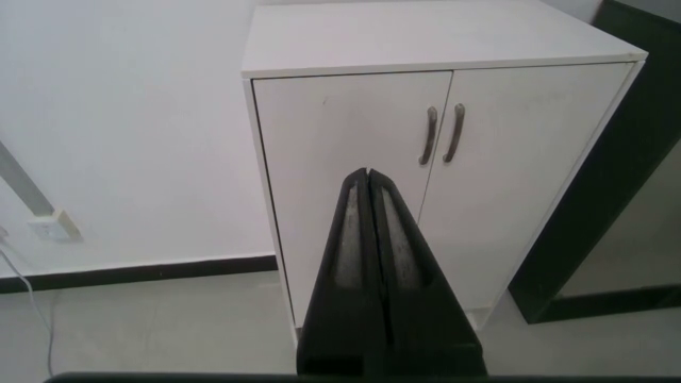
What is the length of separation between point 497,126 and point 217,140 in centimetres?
61.2

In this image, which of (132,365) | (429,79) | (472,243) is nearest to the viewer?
(429,79)

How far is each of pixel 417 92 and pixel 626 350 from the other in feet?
3.779

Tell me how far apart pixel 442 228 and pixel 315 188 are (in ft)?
0.923

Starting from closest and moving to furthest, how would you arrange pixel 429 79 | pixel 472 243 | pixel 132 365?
pixel 429 79, pixel 472 243, pixel 132 365

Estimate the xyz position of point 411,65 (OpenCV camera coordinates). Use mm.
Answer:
(91, -164, 443)

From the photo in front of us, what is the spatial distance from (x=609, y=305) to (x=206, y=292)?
1287 mm

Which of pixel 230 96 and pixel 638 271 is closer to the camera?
pixel 230 96

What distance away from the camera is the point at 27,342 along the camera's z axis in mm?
1029

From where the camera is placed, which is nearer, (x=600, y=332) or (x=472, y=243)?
(x=472, y=243)

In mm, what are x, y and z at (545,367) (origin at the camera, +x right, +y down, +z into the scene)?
(601, 504, 1013)

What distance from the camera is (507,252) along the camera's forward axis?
30.67 inches

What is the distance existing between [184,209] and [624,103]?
105.0 cm

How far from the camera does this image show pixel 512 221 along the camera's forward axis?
703 millimetres

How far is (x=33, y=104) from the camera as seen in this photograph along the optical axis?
2.401 ft

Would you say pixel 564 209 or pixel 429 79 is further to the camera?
pixel 564 209

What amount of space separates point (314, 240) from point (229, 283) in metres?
0.629

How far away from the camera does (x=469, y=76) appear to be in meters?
0.467

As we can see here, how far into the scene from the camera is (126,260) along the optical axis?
1.091 m

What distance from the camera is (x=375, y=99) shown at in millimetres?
468

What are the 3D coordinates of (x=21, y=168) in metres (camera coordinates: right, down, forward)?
(-0.754, -0.062, 0.829)

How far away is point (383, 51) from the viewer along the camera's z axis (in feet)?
1.519

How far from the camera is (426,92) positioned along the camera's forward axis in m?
0.473
